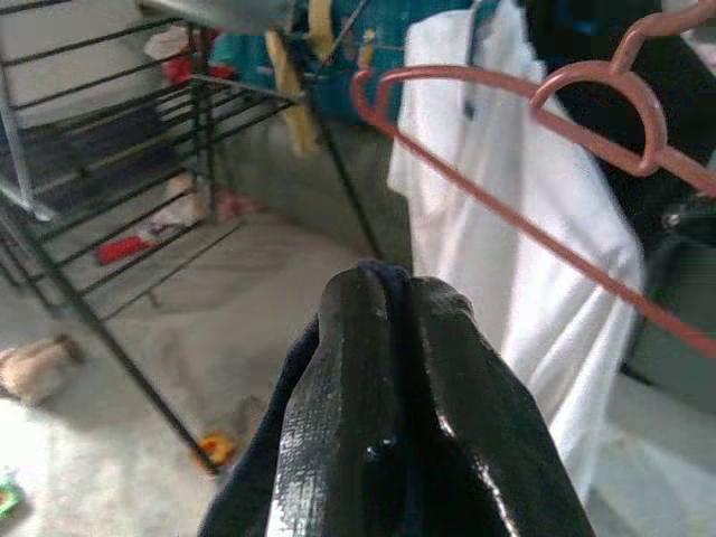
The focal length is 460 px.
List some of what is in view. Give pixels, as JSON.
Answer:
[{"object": "pink hanger", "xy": [527, 190]}]

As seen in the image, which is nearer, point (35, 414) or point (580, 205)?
point (580, 205)

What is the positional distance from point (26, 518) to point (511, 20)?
3.546 ft

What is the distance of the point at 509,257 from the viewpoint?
38.7cm

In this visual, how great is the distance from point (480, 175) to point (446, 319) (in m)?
0.322

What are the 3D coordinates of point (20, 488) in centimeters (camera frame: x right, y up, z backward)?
(-64.9, -42.3, -86.8)

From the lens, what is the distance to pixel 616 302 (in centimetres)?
35.6

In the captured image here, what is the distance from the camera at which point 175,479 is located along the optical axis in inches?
33.61

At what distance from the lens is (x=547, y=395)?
40.6 cm

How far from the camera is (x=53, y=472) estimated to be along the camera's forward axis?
0.885 meters

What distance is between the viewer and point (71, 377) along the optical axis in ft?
3.427

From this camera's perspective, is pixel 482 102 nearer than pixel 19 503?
Yes

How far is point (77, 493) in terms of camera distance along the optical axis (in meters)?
0.850

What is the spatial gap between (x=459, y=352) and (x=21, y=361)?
3.976 feet

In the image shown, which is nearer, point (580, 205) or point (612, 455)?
point (580, 205)

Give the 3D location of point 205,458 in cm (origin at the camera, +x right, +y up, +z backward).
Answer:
(-26.7, -32.8, -77.8)

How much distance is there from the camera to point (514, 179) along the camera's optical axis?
0.357 meters
